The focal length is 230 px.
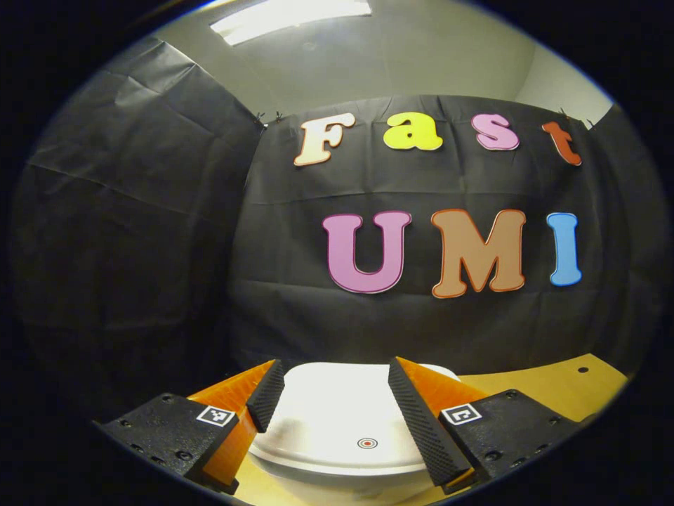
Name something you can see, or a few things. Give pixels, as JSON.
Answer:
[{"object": "small red ring", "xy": [367, 443]}, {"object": "white desktop bin", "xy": [338, 421]}]

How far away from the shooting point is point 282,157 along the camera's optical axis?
2.828 ft

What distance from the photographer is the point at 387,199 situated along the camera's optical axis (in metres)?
0.68

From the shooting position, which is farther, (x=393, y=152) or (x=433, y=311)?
(x=393, y=152)

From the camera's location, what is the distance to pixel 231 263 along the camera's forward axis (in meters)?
0.86

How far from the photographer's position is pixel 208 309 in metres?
0.70

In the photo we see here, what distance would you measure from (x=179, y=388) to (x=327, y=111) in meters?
1.41

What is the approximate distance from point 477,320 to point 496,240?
0.28m

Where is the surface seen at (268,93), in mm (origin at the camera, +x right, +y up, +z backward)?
(-497, 1321, -1163)

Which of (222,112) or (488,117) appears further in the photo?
(222,112)

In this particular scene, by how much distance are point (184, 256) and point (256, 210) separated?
0.37 metres

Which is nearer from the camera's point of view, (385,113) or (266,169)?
(385,113)

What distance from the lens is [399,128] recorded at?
693mm

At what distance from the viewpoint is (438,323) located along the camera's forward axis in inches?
23.55

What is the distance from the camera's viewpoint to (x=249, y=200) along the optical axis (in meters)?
0.87

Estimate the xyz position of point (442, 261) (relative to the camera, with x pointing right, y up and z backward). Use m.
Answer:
(0.307, -0.028, -0.593)

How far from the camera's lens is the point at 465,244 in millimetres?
568

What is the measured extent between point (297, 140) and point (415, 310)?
0.89 metres
